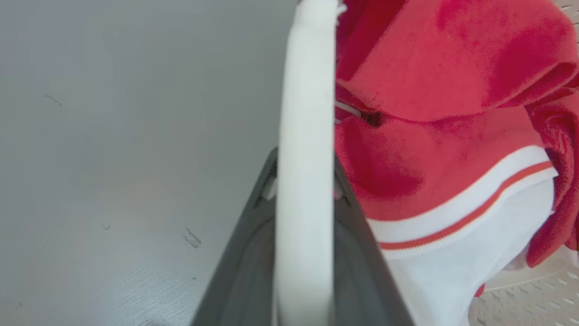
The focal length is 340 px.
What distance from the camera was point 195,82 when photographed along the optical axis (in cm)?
35.0

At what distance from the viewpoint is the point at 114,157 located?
0.34 meters

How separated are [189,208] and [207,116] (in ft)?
0.32

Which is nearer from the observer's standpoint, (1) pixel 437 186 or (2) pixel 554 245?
(1) pixel 437 186

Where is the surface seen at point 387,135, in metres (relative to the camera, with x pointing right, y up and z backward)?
(0.031, 0.009, -0.108)

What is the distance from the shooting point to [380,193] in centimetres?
11.4

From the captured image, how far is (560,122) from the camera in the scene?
16.5 centimetres

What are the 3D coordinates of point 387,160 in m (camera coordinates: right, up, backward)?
(0.032, 0.001, -0.110)

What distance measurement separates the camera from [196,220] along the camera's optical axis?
1.194ft

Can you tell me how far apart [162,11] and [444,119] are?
31.8cm

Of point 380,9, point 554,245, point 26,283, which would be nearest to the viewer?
point 380,9

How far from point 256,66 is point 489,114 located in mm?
275

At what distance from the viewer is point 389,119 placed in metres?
0.11

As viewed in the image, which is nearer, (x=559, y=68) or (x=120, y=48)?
(x=559, y=68)

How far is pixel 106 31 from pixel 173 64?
70mm

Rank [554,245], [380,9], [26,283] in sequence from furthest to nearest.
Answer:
[26,283] > [554,245] > [380,9]

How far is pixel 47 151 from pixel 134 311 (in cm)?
18.4

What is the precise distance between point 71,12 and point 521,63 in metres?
0.37

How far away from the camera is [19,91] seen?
312 mm

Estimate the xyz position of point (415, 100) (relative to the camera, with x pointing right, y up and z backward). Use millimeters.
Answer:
(40, 20, -107)

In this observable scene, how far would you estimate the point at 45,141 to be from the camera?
0.32m

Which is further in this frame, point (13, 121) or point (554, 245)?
point (13, 121)

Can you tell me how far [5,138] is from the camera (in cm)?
31.3
